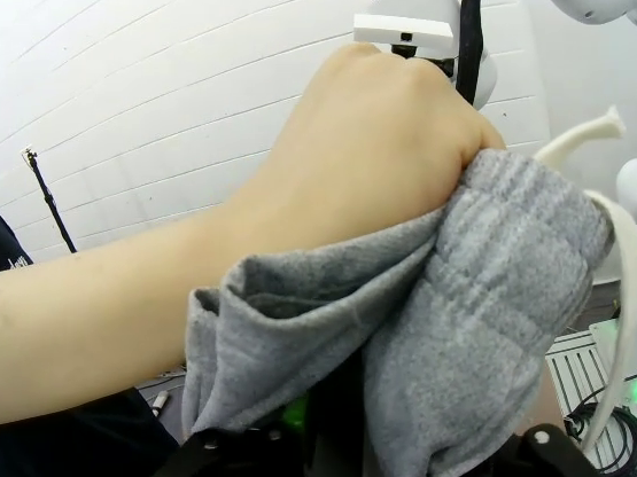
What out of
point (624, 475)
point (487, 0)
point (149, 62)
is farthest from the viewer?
point (149, 62)

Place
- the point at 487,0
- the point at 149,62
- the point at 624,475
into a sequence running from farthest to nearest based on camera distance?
the point at 149,62
the point at 487,0
the point at 624,475

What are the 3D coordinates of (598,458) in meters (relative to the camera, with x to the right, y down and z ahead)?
(0.483, 0.369, 0.522)

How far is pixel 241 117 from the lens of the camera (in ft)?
5.76

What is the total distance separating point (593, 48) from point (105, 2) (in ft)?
7.20

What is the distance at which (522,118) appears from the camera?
1.57 metres

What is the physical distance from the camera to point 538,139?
1593mm

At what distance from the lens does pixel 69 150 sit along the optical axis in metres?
1.95

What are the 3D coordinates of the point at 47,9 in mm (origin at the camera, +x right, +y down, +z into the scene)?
(-1383, -1199, 1584)

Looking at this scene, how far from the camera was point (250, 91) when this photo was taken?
1.70 meters

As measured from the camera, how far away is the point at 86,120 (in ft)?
6.11

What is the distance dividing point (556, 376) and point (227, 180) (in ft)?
5.21

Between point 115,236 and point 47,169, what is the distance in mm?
589

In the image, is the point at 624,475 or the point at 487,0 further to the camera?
the point at 487,0

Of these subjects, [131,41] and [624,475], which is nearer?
[624,475]

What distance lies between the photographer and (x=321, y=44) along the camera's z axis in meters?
1.58

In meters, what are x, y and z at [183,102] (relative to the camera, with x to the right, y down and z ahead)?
(-0.614, -0.625, 1.762)

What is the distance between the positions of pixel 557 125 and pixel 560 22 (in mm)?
447

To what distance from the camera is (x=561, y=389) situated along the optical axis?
0.69m

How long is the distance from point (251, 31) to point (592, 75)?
1.46 metres

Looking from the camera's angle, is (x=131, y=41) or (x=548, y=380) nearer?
(x=548, y=380)

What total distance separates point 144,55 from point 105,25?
27.8 cm

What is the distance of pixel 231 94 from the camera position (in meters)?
1.72
